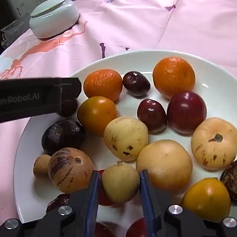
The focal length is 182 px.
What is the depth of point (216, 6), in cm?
32.3
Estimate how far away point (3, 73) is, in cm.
36.5
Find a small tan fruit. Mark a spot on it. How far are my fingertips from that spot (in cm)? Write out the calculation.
Where the fingertips would meet: pixel (122, 179), depth ≈ 12.9 cm
Small tan fruit: pixel (120, 181), depth ≈ 11.1 cm
Forward = object depth − fingertip depth = 11.1 − 12.9 = -1.8 cm
Right of the fingertips ≈ -0.1 cm
Down from the fingertips ≈ -0.4 cm
Distance = √(forward² + right² + down²) = √((-1.8)² + (-0.1)² + (-0.4)²) = 1.8 cm
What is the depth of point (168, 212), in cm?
7.5
